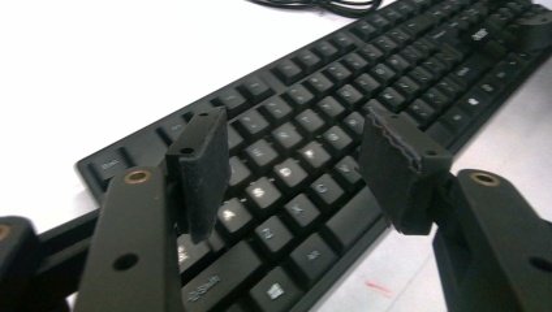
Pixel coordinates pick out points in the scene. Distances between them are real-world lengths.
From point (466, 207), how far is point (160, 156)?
0.446ft

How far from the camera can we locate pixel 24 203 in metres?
0.146

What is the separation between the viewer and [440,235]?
7.7 cm

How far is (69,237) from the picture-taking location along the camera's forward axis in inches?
2.73

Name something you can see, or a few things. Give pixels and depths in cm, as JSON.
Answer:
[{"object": "keyboard", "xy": [313, 98], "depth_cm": 18.1}]

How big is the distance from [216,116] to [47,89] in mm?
157

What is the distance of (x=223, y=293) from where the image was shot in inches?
4.66

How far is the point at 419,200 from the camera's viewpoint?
83 mm

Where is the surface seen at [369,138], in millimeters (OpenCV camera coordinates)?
(35, -7, 108)

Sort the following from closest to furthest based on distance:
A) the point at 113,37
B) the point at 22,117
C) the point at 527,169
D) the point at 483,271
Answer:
1. the point at 483,271
2. the point at 22,117
3. the point at 527,169
4. the point at 113,37

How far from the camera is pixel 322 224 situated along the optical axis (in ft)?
0.469

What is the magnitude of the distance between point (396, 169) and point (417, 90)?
0.132 meters

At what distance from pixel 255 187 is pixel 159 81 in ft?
0.379

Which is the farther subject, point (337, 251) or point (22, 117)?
point (22, 117)

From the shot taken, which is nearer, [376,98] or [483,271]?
[483,271]

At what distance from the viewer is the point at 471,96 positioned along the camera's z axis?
0.202 metres

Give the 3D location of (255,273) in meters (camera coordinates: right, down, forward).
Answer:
(-0.009, 0.052, 0.125)

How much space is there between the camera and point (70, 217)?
14.5 cm
